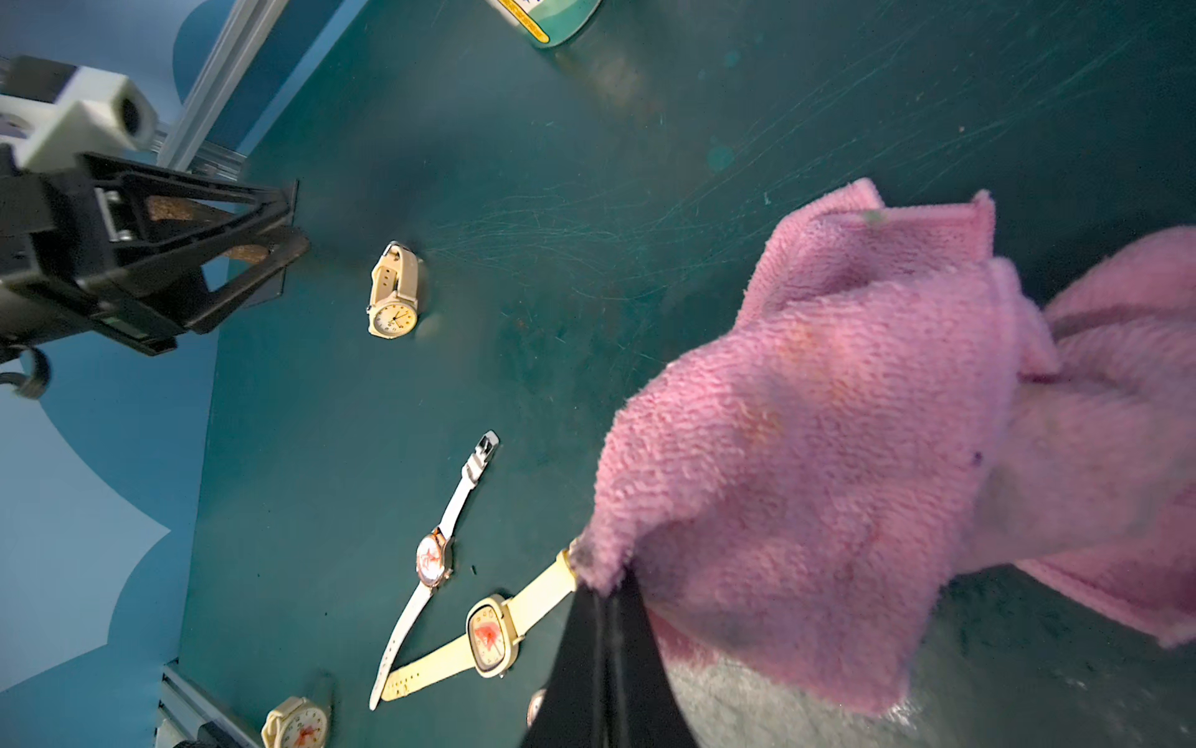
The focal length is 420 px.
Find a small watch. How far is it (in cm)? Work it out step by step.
Position in the image: (392, 310)
Edges: (391, 338), (393, 242)
Size in the image = sqrt((393 - 391)**2 + (338 - 242)**2) = 96 px
True size ~ 7.3 cm
Distance from the camera = focal length * true size / size in the image = 420 * 7.3 / 96 = 31.9 cm
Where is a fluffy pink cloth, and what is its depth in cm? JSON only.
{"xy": [874, 391], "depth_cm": 9.2}
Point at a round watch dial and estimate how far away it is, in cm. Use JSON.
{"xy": [488, 642], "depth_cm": 23.0}
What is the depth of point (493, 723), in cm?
22.8
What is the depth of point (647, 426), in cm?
9.1
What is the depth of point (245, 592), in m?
0.456
